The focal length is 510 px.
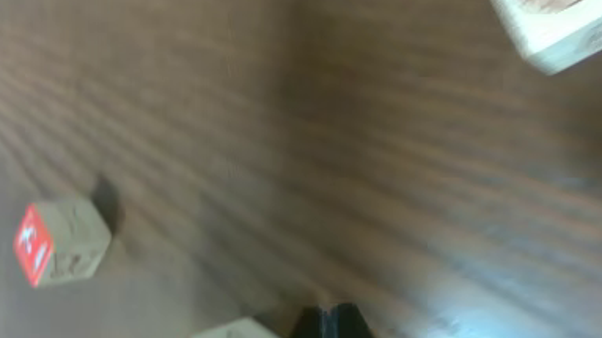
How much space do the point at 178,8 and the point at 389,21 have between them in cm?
10.8

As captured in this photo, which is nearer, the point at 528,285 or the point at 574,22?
the point at 574,22

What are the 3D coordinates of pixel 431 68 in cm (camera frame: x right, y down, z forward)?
(4.0, -3.1, 15.5)

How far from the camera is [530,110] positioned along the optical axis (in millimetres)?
137

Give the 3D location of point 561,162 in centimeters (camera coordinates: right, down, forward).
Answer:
(6.9, -0.2, 13.2)

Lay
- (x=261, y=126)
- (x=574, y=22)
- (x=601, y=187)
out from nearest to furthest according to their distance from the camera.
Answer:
(x=574, y=22) → (x=601, y=187) → (x=261, y=126)

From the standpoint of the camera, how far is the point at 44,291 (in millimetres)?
302

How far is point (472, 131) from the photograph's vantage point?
5.79 inches

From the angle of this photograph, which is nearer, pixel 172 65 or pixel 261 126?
pixel 261 126

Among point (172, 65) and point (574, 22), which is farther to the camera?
point (172, 65)

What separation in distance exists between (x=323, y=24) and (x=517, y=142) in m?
0.080

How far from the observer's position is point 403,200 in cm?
16.1

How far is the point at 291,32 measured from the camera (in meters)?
0.189

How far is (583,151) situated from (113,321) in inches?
8.91

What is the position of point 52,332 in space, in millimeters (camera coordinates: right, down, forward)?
(-141, 93, 297)

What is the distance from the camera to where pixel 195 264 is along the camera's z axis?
0.222m

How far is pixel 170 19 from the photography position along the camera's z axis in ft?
0.764

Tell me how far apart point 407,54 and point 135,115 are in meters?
0.144

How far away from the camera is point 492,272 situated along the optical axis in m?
0.144

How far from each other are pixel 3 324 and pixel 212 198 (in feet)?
0.701

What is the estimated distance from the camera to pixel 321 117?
0.181m

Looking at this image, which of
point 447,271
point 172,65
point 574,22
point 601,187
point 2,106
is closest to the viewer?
point 574,22

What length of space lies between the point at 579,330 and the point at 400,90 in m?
0.085
